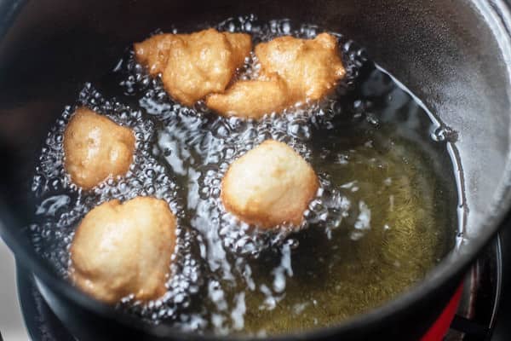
Sanity check: how long is the fried dough ball @ (284, 78) really in cm?
=> Around 7.0 cm
